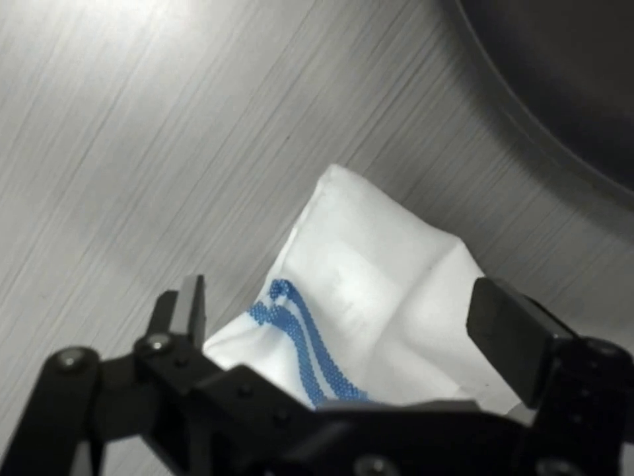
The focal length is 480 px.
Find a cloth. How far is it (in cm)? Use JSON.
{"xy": [351, 331], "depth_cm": 23.5}
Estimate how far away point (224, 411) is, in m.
0.087
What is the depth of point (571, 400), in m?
0.091
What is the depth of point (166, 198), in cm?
23.6
